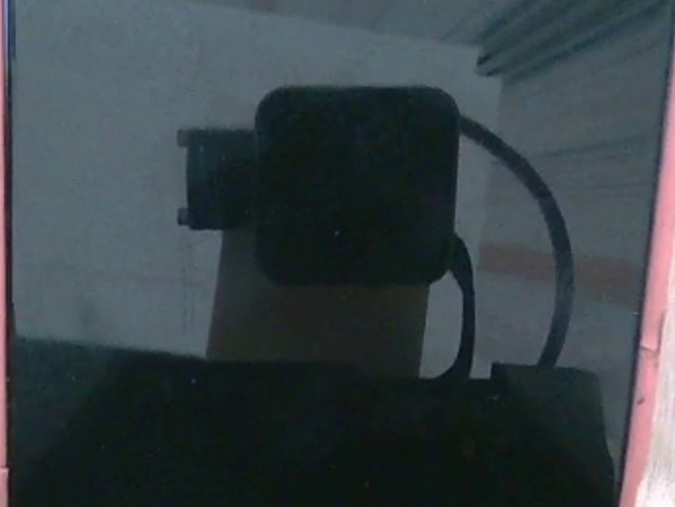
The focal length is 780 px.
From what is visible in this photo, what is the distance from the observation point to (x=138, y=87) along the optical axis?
0.261ft

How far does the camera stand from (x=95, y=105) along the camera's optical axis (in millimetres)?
79

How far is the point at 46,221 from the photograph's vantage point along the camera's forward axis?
80 mm

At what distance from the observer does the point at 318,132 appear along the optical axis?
8.1cm

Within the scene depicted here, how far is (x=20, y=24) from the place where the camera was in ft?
0.258

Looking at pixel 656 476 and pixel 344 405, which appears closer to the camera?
pixel 344 405

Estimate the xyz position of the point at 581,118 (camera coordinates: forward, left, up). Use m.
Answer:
(0.082, -0.025, 0.014)

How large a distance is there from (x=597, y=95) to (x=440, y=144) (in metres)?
0.017

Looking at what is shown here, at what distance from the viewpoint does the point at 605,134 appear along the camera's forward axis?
0.270 feet

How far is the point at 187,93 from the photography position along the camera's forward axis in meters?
0.080

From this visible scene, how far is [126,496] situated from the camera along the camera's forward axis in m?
0.082

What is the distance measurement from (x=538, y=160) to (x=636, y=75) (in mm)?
13

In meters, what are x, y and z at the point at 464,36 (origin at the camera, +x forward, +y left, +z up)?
(0.081, -0.013, 0.022)

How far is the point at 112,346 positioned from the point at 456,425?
3.8 cm

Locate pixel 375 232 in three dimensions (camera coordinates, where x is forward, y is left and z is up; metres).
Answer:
(0.082, -0.004, 0.002)

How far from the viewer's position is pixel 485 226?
0.082m

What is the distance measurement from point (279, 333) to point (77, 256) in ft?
0.075

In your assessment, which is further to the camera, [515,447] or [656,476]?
[656,476]

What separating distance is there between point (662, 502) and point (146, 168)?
83 mm
